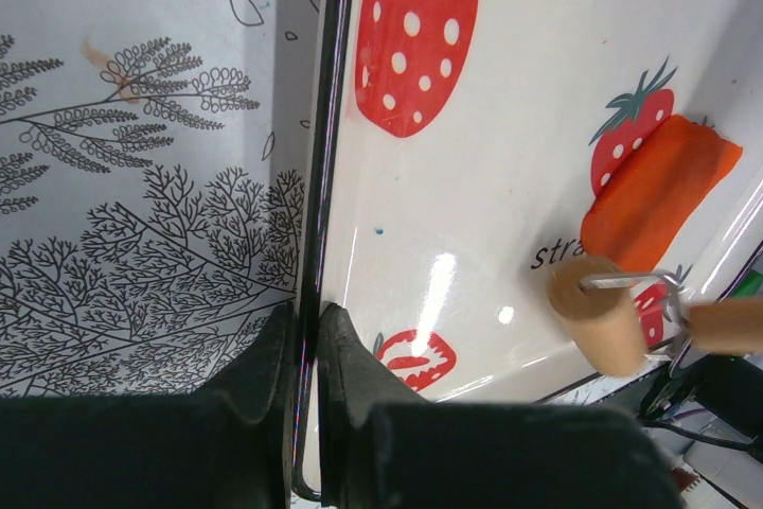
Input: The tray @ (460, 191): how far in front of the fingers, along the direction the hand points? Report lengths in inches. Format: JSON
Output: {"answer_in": 1.5}
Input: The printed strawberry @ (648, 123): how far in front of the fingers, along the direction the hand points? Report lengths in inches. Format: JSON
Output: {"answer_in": 3.4}
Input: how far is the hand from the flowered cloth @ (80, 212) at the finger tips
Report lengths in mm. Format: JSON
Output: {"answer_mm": 76}
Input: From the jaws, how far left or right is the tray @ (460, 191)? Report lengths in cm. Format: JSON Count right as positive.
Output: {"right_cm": 5.2}
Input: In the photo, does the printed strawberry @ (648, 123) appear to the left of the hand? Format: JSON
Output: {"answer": false}
